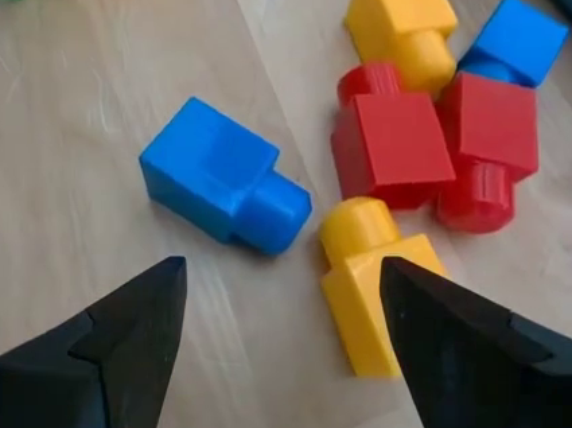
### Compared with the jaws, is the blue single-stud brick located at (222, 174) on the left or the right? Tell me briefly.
Confirmed: left.

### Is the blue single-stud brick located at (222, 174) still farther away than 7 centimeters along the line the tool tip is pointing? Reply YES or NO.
NO

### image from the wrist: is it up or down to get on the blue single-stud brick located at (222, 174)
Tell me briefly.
The gripper should go up.

